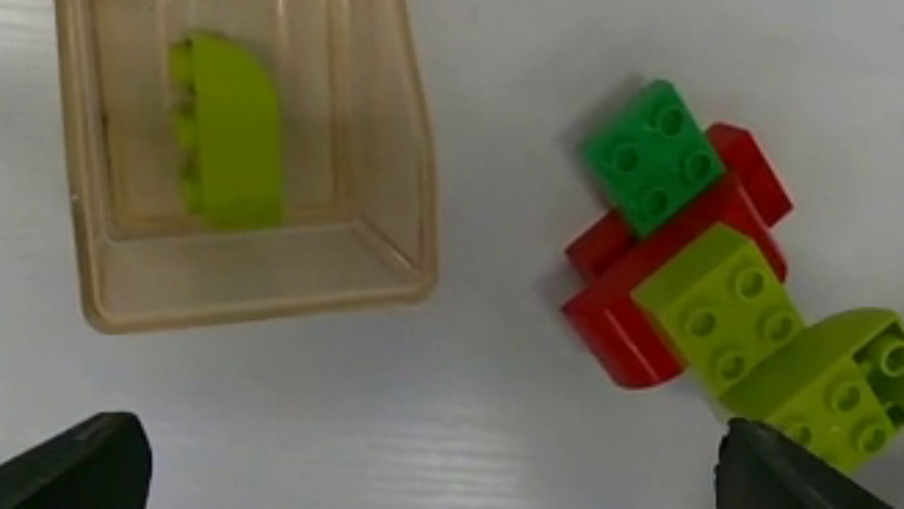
Find the true width of the yellow-green brick at pixel column 720, row 305.
[A] 4.7 cm [B] 3.1 cm
[B]
please estimate depth for the yellow-green brick at pixel column 720, row 305
[A] 28.1 cm [B] 17.7 cm
[A]
